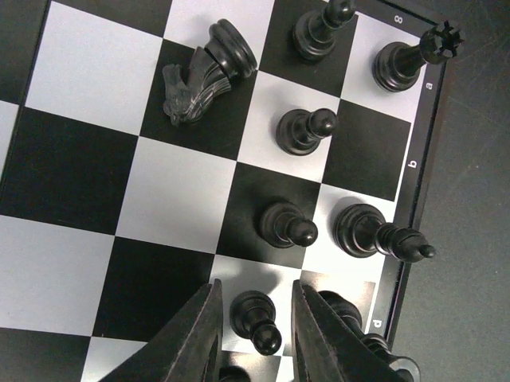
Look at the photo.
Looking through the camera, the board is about 4 inches away.
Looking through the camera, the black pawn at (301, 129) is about 4 inches away.
